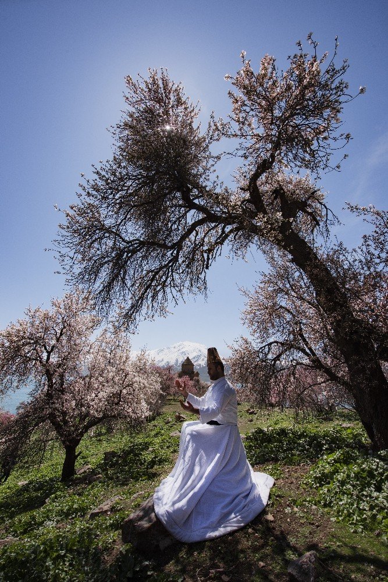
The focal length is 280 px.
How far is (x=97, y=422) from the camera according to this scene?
45.8 ft

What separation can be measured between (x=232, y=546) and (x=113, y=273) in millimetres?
8288

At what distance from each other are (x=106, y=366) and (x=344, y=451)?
39.3ft

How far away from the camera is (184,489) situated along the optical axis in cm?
525

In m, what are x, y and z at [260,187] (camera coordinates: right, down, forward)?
(3.08, -4.80, 12.83)

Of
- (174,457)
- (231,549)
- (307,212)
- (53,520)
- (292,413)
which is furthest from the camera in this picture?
(292,413)

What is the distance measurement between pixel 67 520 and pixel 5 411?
32.7 meters

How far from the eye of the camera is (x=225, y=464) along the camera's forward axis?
18.5 ft

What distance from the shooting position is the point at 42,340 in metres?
13.5

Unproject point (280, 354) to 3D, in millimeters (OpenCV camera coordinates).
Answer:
(3764, 2766, 11984)

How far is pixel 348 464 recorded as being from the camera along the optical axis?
6.69m

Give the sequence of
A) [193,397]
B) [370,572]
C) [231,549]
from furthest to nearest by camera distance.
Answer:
[193,397] → [231,549] → [370,572]

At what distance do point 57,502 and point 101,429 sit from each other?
508cm

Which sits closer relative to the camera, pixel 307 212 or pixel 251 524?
pixel 251 524

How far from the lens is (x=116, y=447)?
18359 mm

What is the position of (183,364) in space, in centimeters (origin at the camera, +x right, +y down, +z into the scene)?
(-208, 1464, 5491)

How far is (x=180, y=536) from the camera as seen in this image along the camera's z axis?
4793 mm

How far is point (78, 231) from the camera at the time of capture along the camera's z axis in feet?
31.8

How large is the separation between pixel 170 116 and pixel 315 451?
13.1 m

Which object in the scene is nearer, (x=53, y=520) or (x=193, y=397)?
(x=193, y=397)

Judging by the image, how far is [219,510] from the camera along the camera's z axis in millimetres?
5047

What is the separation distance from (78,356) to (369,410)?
12.8 m

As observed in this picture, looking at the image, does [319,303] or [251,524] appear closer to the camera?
[251,524]
